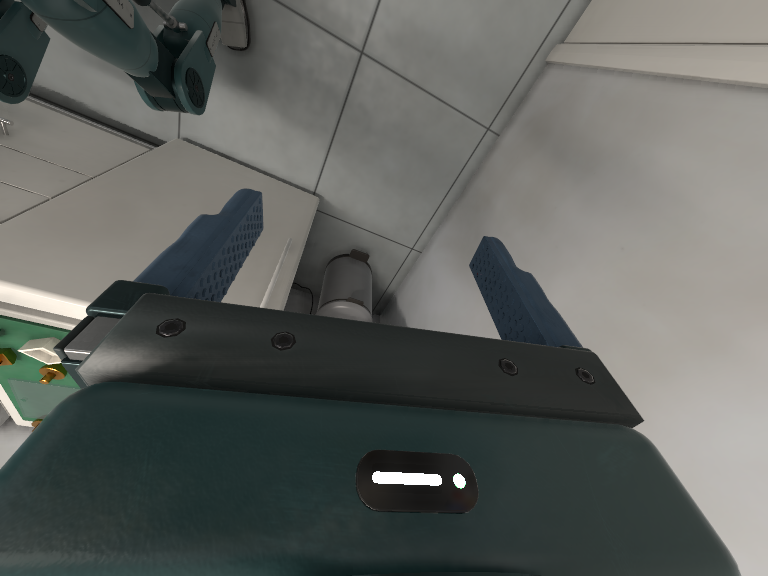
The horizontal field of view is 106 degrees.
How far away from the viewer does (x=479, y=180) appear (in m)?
1.17

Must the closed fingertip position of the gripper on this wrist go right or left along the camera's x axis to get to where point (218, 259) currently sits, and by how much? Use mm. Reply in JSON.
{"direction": "left", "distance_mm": 51}

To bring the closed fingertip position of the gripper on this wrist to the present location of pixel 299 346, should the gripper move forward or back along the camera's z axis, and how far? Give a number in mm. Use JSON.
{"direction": "back", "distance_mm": 91}

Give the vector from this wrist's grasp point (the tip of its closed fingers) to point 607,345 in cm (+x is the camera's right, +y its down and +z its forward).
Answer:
(41.7, 13.5, 38.7)

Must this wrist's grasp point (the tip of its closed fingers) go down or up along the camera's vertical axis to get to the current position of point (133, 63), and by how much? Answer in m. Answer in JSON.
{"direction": "up", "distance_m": 0.354}

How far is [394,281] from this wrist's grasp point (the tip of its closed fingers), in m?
1.45

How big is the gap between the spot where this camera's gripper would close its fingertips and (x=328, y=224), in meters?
1.27

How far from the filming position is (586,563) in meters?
0.04

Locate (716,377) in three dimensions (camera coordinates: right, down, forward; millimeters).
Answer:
(454, 122, 397)

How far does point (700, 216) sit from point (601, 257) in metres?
0.15

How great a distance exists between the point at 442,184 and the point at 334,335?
1.31m

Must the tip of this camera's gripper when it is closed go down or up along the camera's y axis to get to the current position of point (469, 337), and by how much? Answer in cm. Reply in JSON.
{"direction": "down", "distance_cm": 4.1}

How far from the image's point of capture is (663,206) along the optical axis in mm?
525

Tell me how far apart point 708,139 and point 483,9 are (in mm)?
779

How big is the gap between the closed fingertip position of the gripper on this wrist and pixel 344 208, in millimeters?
1223

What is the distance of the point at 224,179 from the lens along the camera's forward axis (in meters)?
1.01

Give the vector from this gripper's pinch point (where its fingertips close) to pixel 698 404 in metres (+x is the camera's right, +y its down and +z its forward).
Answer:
(0.442, 0.191, 0.255)

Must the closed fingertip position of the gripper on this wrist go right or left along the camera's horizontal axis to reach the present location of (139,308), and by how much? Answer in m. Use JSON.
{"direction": "left", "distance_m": 0.044}

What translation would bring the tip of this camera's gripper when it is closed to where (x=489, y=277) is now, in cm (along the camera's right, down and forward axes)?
(5.5, 2.4, -0.9)

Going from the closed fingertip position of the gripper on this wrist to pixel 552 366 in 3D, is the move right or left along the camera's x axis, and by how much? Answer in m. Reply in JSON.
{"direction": "right", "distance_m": 0.045}
